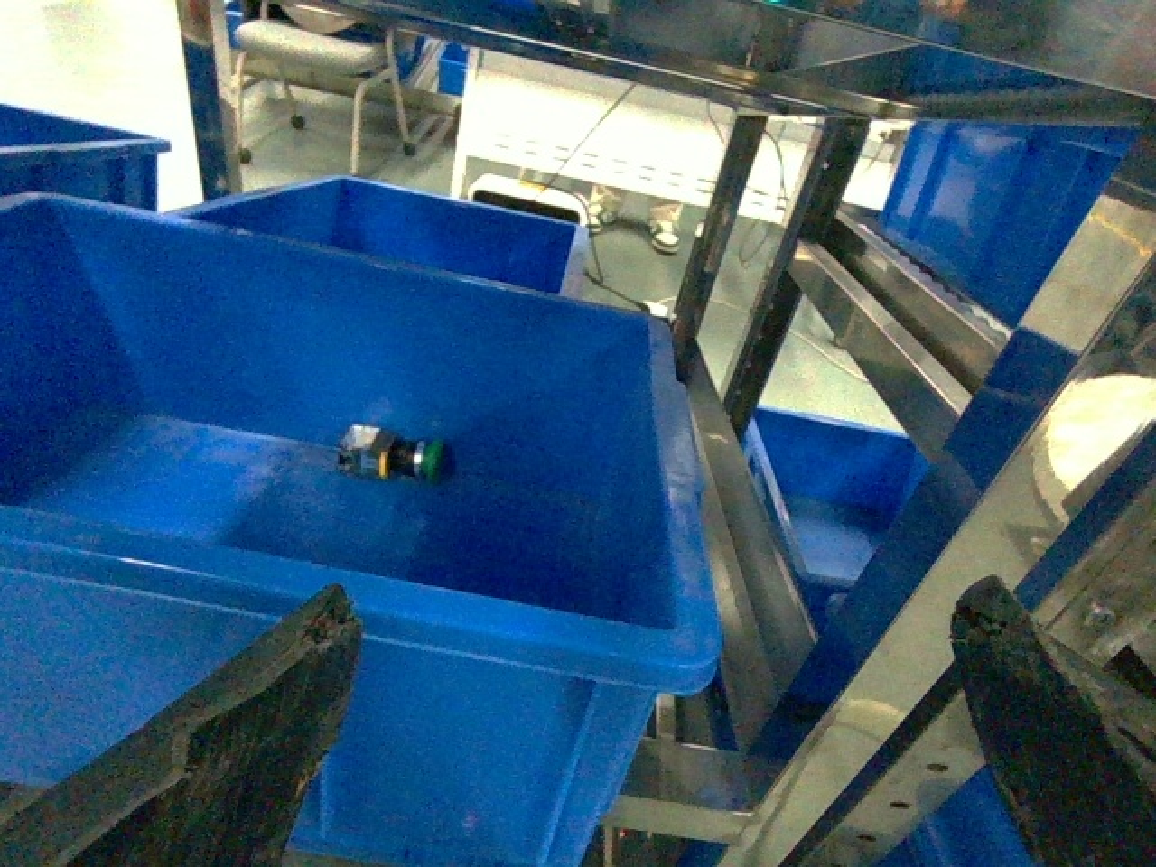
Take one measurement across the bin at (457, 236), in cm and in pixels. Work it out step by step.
Real span ≈ 35.9 cm
Edges: (248, 193), (584, 262)
Apparent span = √((584 − 248)² + (262 − 193)²) = 343 px
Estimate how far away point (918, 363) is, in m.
0.553
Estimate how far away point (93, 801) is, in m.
0.064
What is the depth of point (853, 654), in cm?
34.6
